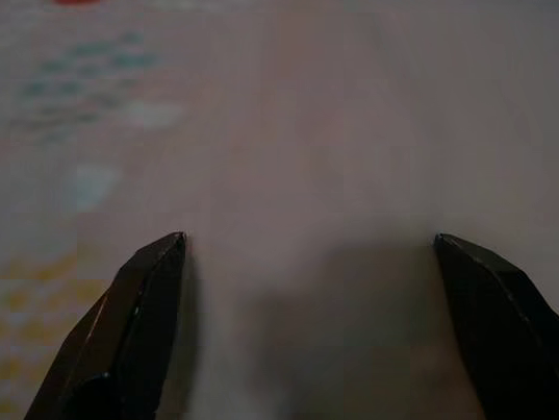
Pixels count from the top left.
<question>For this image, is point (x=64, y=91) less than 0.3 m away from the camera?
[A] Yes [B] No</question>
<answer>[A] Yes</answer>
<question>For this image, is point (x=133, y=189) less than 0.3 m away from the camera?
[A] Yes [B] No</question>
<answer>[A] Yes</answer>
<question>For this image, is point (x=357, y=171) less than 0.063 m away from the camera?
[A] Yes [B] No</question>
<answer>[B] No</answer>
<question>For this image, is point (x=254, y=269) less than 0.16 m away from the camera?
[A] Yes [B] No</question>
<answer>[A] Yes</answer>
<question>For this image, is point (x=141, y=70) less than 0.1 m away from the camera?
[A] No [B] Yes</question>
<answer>[A] No</answer>
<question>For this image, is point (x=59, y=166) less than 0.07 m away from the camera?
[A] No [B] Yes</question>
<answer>[A] No</answer>
